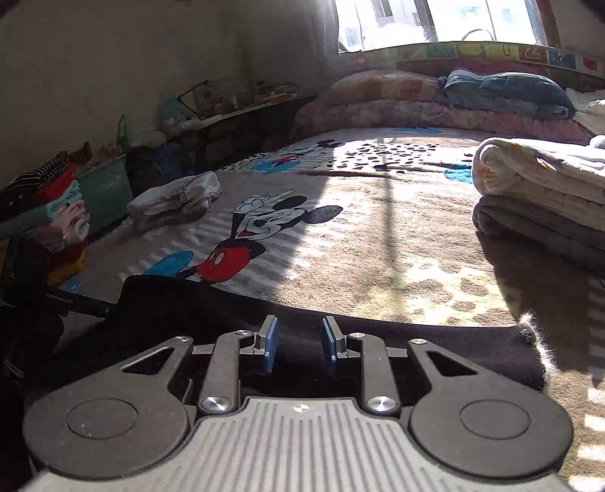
Point to a crumpled pale garment.
Answer: <178, 202>
Would the cluttered table be more than 80 centimetres from the camera in this shot? Return a boolean.
Answer: true
